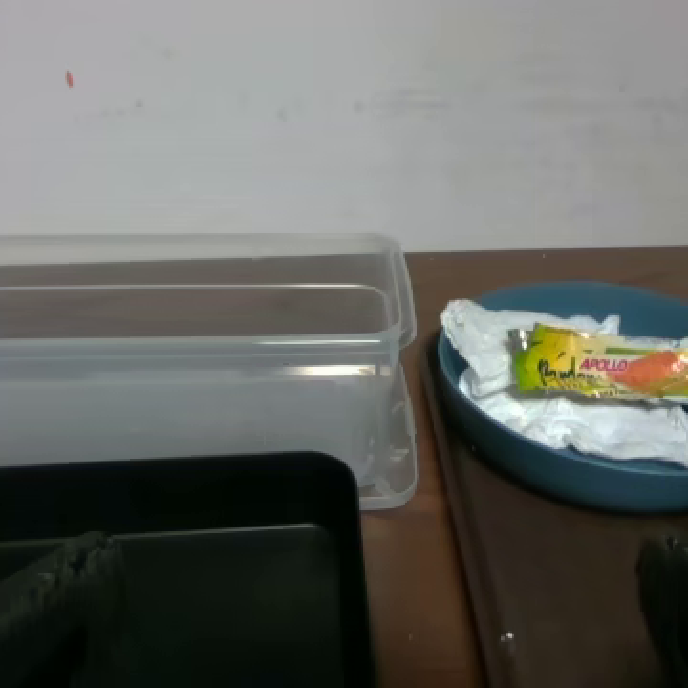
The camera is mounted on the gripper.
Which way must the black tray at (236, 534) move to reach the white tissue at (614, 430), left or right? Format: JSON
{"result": "right"}

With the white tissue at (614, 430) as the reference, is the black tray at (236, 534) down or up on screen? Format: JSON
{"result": "down"}

